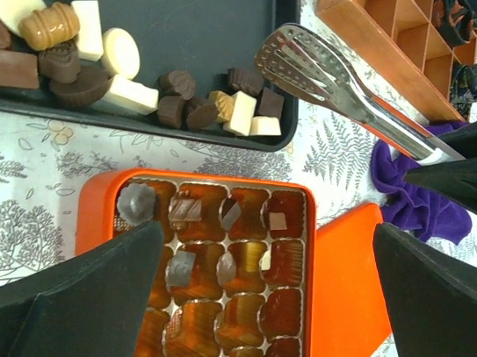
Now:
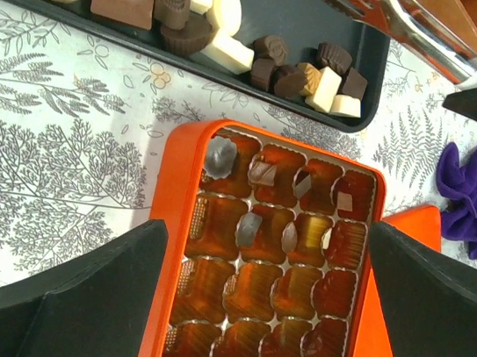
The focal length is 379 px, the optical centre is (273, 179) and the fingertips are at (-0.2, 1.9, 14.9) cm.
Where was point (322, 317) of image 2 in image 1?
[273, 340]
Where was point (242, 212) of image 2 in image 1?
[169, 257]
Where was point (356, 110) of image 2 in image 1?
[275, 128]
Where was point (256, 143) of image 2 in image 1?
[171, 185]
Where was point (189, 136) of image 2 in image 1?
[101, 189]
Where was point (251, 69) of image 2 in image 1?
[157, 109]
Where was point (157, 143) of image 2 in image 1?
[69, 201]
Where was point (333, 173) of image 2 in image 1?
[261, 195]
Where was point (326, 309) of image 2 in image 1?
[278, 329]
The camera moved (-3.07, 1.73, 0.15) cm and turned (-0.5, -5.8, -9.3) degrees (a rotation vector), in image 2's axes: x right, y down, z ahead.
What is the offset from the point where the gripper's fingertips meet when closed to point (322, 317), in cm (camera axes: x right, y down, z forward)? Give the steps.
Same point in image 1: (273, 340)
Lens distortion: small
Without the rotation = (273, 340) rotated by (0.5, 5.8, 9.3) degrees = (285, 337)
Parallax in x = 285 - 322 = -37 px
Pixels from centre = 285 - 273 = 12 px
Depth = (focal length * move right - pixels from centre * move ahead) / parallax = (379 * (-3.07) - 12 * 0.15) / (-37) = (-1163.53 - 1.8) / (-37) = -1165.33 / (-37) = 31.5 cm
Right of the camera = (x - centre x) * depth / focal length = (322 - 273) * 31.5 / 379 = 4.1 cm
Down from the camera = (y - centre y) * depth / focal length = (317 - 179) * 31.5 / 379 = 11.5 cm
From the fingertips = (right, down, depth) - fingertips = (4.1, 11.5, 31.5) - (-0.2, 1.9, 14.9) = (4.3, 9.6, 16.6) cm
Between the fingers? no
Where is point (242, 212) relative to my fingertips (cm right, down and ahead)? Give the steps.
Same point in image 1: (169, 257)
Lens distortion: small
Without the rotation = (169, 257) rotated by (0.5, 5.8, 9.3) degrees = (199, 237)
Parallax in x = 199 - 242 = -43 px
Pixels from centre = 199 - 273 = -74 px
Depth = (focal length * move right - pixels from centre * move ahead) / parallax = (379 * (-3.07) - (-74) * 0.15) / (-43) = (-1163.53 - (-11.1)) / (-43) = -1152.43 / (-43) = 26.8 cm
Right of the camera = (x - centre x) * depth / focal length = (242 - 273) * 26.8 / 379 = -2.2 cm
Down from the camera = (y - centre y) * depth / focal length = (212 - 179) * 26.8 / 379 = 2.3 cm
From the fingertips = (right, down, depth) - fingertips = (-2.2, 2.3, 26.8) - (-0.2, 1.9, 14.9) = (-2.0, 0.4, 11.9) cm
Between the fingers? no
